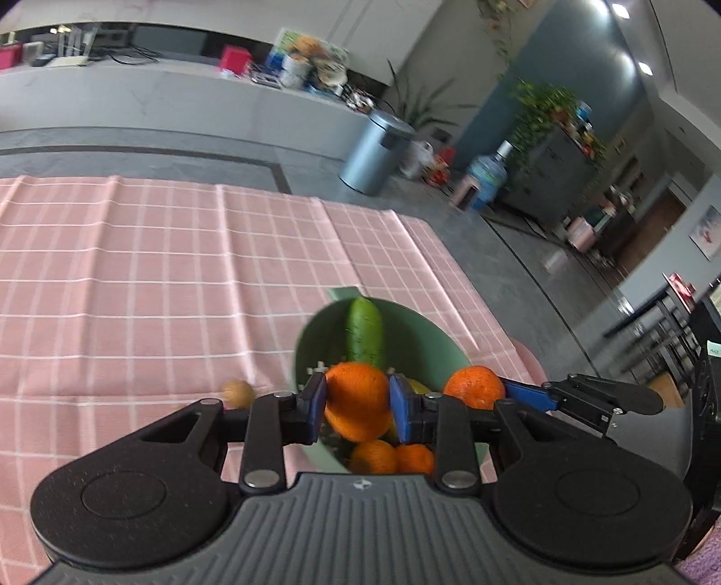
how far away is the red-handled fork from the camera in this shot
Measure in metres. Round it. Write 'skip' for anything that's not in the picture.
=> skip
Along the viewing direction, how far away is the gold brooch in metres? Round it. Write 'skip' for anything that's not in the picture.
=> skip
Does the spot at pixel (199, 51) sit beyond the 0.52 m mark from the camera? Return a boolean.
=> True
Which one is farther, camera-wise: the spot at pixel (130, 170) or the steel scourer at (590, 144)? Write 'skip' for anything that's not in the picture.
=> skip
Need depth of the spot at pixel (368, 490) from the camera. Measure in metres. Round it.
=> 0.06 m.
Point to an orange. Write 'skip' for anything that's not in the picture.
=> (358, 398)
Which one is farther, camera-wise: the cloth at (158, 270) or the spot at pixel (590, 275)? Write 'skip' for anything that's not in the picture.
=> The spot at pixel (590, 275).
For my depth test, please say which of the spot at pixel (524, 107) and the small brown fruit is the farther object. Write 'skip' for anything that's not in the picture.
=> The spot at pixel (524, 107).
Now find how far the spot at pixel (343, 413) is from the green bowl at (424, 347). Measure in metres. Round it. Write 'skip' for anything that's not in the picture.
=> 0.23 m.
